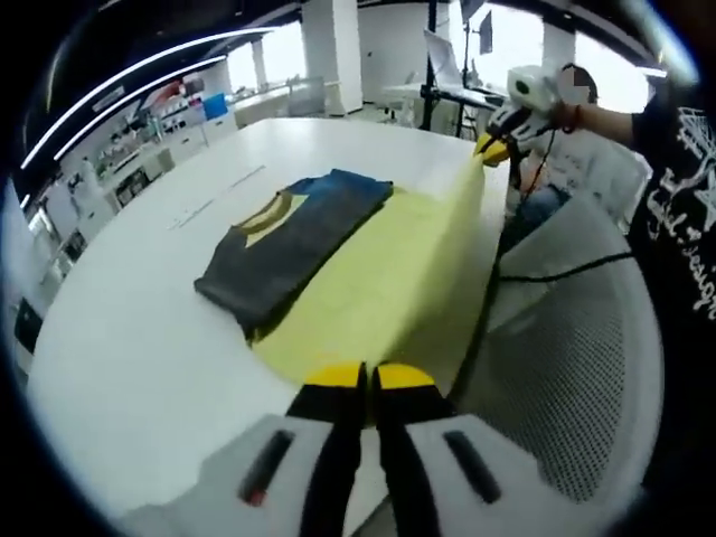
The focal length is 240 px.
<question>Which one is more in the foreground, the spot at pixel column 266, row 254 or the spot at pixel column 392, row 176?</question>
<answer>spot at pixel column 266, row 254</answer>
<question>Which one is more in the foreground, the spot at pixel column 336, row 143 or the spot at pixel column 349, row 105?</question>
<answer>spot at pixel column 336, row 143</answer>
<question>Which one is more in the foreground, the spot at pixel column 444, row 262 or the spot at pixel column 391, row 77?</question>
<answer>spot at pixel column 444, row 262</answer>
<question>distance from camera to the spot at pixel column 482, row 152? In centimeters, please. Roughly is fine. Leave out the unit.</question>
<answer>29</answer>
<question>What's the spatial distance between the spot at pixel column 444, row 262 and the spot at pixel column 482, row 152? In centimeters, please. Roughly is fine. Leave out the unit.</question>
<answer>23</answer>
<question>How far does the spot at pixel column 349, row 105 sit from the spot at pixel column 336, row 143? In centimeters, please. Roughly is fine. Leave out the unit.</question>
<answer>402</answer>
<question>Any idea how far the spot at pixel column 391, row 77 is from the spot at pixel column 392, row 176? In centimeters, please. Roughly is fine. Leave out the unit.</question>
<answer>472</answer>
